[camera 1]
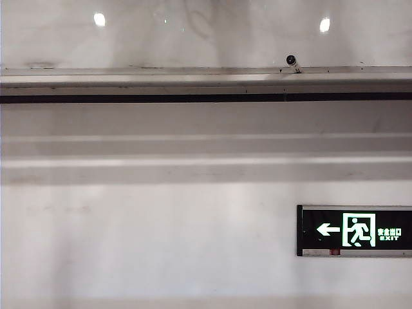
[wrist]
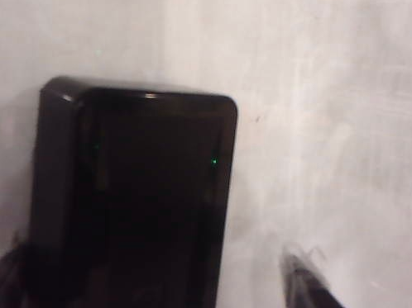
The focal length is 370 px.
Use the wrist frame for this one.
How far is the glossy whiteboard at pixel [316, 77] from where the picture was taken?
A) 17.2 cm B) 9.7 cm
A) 17.2 cm
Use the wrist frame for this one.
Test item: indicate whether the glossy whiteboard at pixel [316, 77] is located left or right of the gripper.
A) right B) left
A) right
